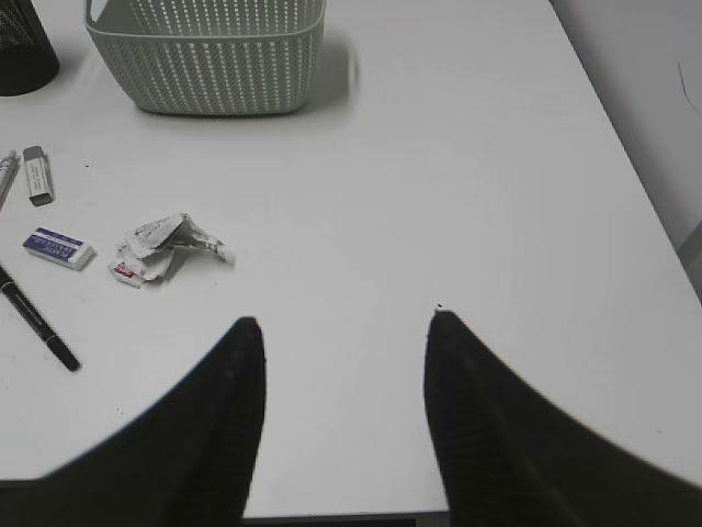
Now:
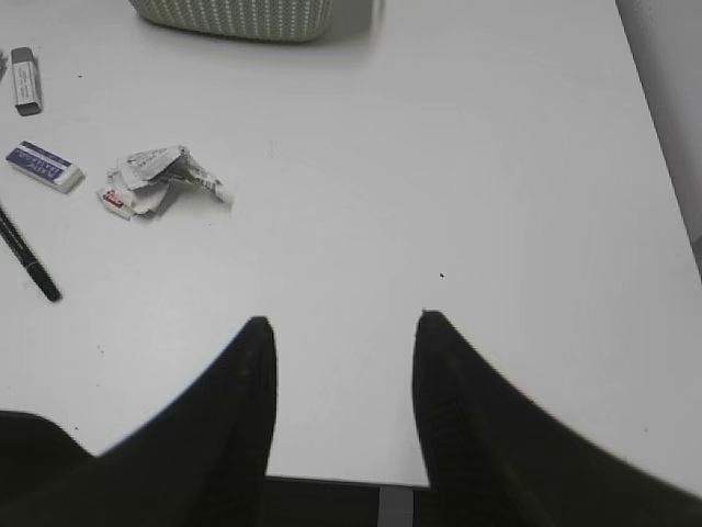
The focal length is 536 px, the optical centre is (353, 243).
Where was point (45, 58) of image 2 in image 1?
[54, 154]
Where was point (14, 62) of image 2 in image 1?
[26, 159]
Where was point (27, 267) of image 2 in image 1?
[47, 341]
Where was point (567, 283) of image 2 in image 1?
[562, 299]
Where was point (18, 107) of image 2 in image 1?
[31, 198]
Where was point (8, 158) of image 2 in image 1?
[24, 245]
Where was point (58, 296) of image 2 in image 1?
[77, 366]
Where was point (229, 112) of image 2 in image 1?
[226, 180]
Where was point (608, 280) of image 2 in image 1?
[601, 292]
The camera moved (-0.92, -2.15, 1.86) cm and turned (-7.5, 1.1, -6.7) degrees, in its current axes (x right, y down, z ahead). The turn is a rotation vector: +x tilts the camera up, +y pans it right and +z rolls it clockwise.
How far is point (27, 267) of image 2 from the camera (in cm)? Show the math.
In image 1: (47, 341)
Lens distortion: small
Corrected for the turn = (47, 341) rotated by (7.5, -1.1, 6.7) degrees = (31, 234)
Parallax in y = 234 - 267 = -33 px
Pixels from centre = 234 - 243 = -9 px
Depth = (focal length * move down - pixels from centre * move ahead) / parallax = (536 * (-2.15) - (-9) * 1.86) / (-33) = (-1152.4 - (-16.74)) / (-33) = -1135.66 / (-33) = 34.4 cm
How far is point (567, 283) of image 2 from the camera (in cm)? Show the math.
In image 1: (562, 299)
Lens distortion: small
Corrected for the turn = (562, 299) rotated by (7.5, -1.1, 6.7) degrees = (545, 252)
Parallax in y = 252 - 283 = -31 px
Pixels from centre = 252 - 243 = 9 px
Depth = (focal length * move down - pixels from centre * move ahead) / parallax = (536 * (-2.15) - 9 * 1.86) / (-31) = (-1152.4 - 16.74) / (-31) = -1169.14 / (-31) = 37.7 cm
